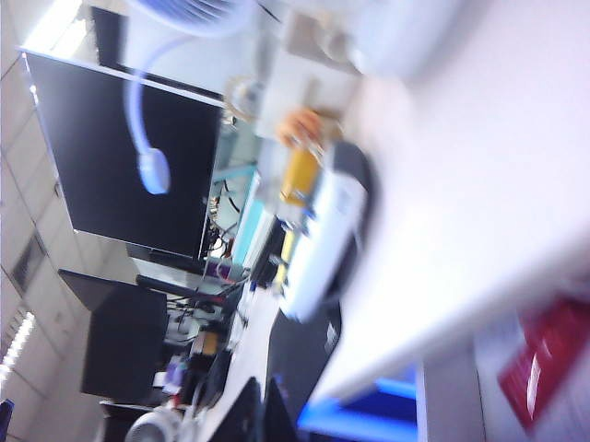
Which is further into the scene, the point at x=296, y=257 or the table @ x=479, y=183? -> The point at x=296, y=257
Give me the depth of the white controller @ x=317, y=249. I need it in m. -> 0.388 meters
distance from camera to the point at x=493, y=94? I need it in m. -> 0.246 meters
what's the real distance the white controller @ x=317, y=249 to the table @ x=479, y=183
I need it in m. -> 0.178 meters
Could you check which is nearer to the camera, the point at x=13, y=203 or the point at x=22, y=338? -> The point at x=13, y=203
